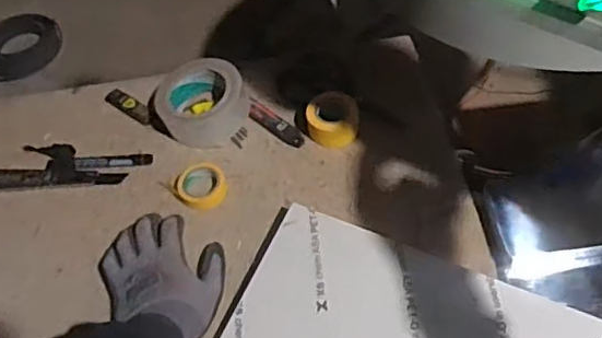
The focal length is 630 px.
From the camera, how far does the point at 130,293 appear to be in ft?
2.199

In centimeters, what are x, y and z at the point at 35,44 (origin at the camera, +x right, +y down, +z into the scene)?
(-94.8, -45.0, 226.9)

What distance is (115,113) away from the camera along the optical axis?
2.838 ft

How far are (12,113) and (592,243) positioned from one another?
0.761 meters

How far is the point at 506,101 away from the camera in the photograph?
1994 mm

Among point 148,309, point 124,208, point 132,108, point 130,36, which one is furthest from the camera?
point 130,36

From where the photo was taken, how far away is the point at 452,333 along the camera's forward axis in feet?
2.066

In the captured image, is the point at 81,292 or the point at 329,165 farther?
the point at 329,165

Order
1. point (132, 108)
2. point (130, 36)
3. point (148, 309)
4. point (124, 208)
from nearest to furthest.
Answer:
point (148, 309) → point (124, 208) → point (132, 108) → point (130, 36)

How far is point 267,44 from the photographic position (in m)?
2.407

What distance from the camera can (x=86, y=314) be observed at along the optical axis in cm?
69.4

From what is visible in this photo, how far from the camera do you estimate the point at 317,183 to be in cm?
76.9

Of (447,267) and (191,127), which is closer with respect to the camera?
(447,267)

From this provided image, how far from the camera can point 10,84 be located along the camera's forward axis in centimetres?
218.4

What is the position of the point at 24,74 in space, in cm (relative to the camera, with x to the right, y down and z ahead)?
(-96.1, -33.2, 221.8)

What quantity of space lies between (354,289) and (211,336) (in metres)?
0.155

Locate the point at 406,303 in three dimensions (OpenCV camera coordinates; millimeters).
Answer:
(110, 137, 653)

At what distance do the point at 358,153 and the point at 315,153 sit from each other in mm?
55

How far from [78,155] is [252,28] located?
5.317ft

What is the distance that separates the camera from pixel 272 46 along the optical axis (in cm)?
241.3

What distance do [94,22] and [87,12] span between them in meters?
0.050

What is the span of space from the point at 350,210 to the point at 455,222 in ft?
0.405
